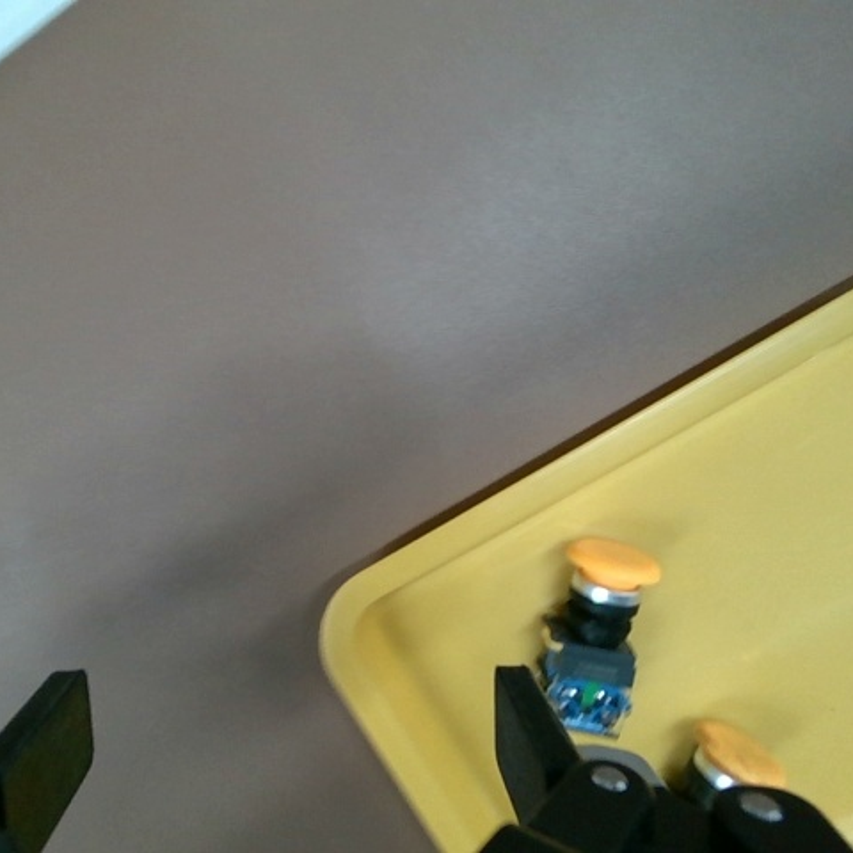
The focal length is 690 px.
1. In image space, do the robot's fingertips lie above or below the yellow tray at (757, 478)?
The robot's fingertips appear below the yellow tray at (757, 478) in the photo.
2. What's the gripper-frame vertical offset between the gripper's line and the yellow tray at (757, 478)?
In the eye-in-hand camera, the up/down gap between the gripper's aim and the yellow tray at (757, 478) is 2.1 cm up.
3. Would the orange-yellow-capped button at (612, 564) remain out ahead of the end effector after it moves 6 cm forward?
yes
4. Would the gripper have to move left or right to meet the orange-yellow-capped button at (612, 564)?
The lateral correction needed for the orange-yellow-capped button at (612, 564) is to the right.
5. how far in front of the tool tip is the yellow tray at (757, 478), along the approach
Only counting the approach direction, the yellow tray at (757, 478) is forward of the fingertip plane by 14.4 cm.
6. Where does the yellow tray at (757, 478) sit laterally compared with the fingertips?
To line the gripper up with the yellow tray at (757, 478), it needs to move 20.0 cm right.
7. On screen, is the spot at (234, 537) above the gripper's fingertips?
Yes.
